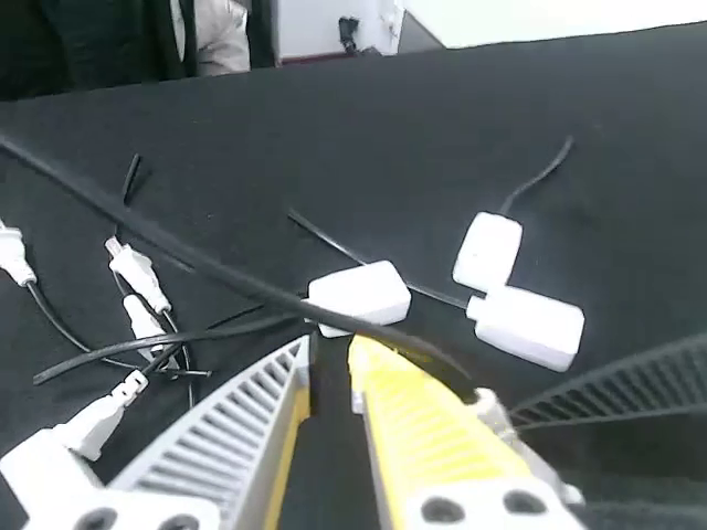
Suppose the image were accidentally flipped left-to-right. On which side of centre would the white adapter block at pixel (492, 242) then be, left or right?
left
A tool is carried from the plug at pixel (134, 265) straight over to the white adapter block at pixel (492, 242). Does it head right or left in the picture?
right
Suppose the image is cut down the middle and the two halves trade places. Would the plug then sit in the left-hand half?
no
